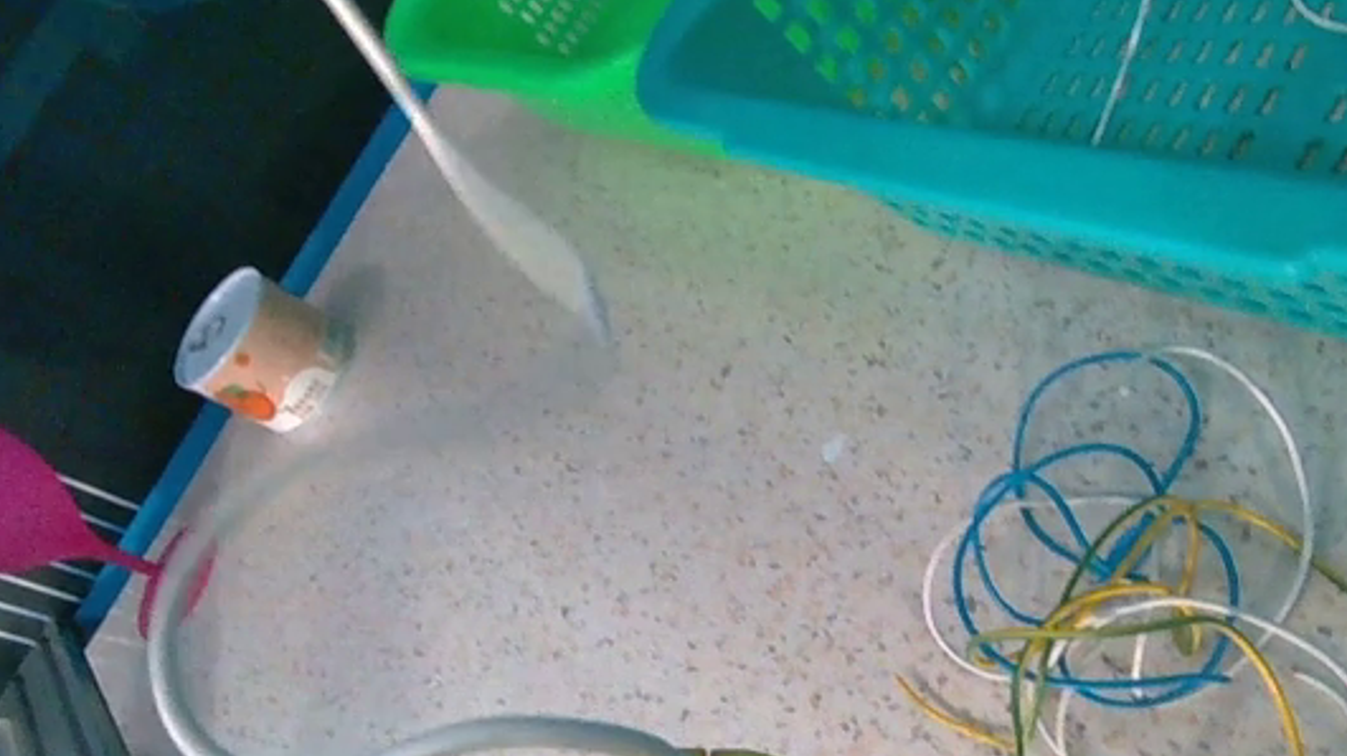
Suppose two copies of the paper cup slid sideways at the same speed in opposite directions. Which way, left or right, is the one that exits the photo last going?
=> right
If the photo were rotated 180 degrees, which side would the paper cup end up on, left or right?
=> right
